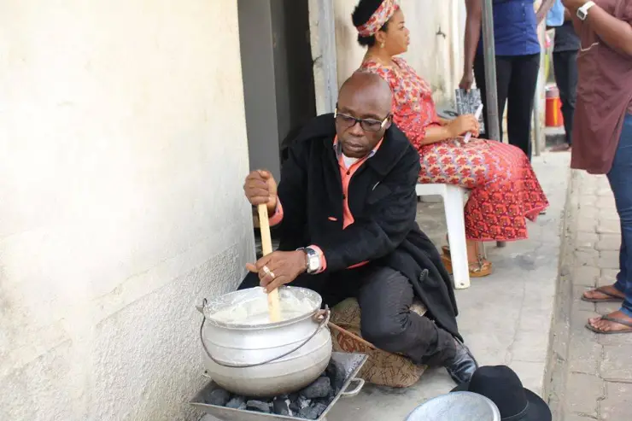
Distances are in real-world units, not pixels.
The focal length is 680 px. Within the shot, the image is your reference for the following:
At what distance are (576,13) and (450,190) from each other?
116cm

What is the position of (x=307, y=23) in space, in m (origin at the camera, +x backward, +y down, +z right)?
(-5.29, -1.45, -0.06)

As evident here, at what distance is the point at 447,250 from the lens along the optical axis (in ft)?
14.1

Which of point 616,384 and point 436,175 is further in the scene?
point 436,175

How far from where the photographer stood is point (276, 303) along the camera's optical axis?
7.34ft

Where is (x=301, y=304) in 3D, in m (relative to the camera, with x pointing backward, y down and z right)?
(-2.36, 0.33, -0.05)

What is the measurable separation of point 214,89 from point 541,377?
1.87 m

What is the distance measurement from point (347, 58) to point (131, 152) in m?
3.05

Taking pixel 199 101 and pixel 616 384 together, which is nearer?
pixel 199 101

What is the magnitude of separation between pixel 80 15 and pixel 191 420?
155cm

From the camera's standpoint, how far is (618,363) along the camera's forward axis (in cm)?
348

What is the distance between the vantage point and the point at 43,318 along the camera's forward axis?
1.83 metres

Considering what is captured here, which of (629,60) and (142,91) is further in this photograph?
(629,60)

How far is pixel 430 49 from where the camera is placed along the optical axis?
717cm

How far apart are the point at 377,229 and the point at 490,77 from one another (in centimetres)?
222

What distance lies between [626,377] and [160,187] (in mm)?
2469

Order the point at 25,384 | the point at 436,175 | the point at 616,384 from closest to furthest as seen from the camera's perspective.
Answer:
the point at 25,384 → the point at 616,384 → the point at 436,175

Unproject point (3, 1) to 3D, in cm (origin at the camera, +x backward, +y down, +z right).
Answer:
(-165, -51, -76)

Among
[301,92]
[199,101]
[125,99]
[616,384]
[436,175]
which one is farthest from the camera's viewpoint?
[301,92]

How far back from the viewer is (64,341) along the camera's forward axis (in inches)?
75.3

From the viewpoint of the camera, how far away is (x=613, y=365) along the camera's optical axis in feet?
11.4

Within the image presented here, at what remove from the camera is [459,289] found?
4023 millimetres

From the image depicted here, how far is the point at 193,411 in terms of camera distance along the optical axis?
8.66 feet
